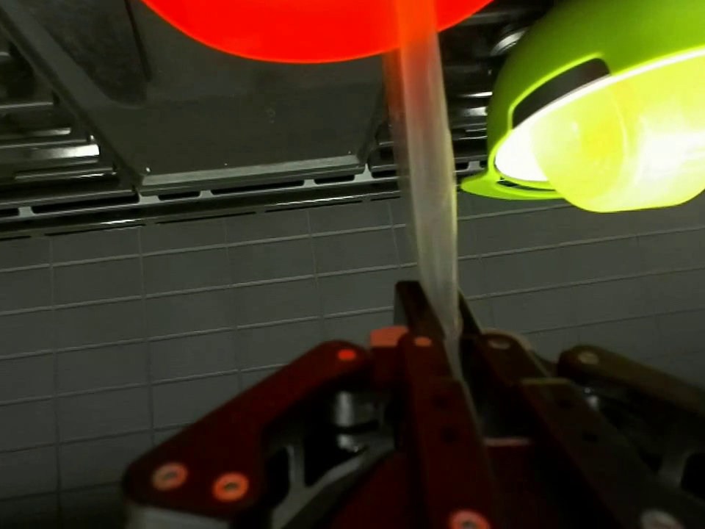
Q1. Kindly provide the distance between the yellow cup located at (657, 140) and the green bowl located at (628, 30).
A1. 6.1cm

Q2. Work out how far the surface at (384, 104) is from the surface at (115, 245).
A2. 35.4cm

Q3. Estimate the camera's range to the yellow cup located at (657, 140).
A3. 28.4cm

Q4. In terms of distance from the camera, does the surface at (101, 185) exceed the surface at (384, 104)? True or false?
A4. true

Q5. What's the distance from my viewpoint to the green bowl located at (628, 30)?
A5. 25.6cm

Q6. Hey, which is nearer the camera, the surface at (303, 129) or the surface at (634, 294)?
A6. the surface at (303, 129)

